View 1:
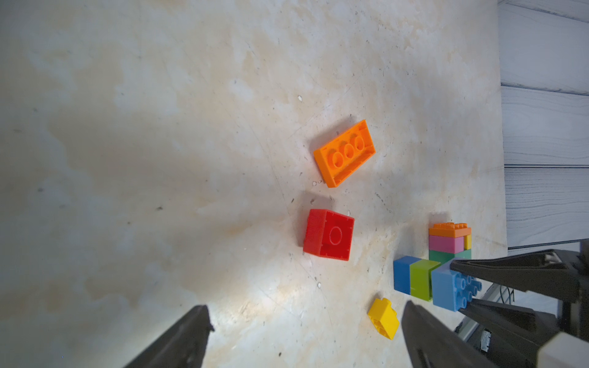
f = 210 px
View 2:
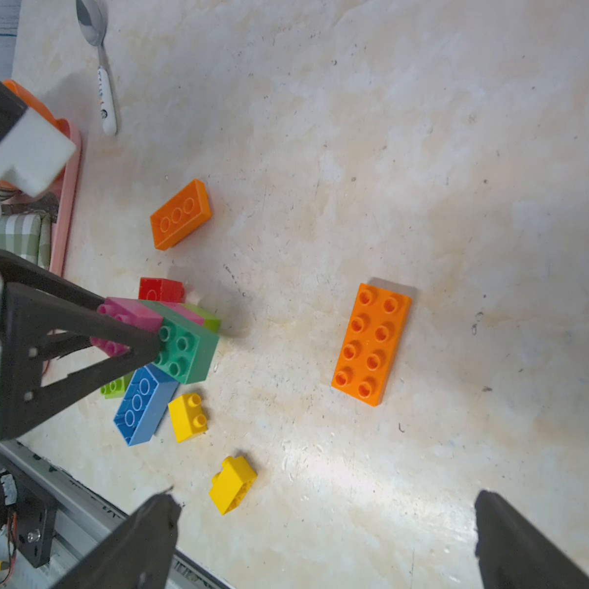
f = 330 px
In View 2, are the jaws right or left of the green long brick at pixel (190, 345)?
Right.
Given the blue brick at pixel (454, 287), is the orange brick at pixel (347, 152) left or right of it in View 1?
Left.
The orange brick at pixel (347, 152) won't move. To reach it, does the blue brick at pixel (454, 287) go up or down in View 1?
Up.
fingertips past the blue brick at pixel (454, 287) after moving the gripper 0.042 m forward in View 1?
Nope.
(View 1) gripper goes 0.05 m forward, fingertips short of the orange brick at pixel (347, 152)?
Yep.
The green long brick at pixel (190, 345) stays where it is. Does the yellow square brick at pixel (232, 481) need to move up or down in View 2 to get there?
Up.
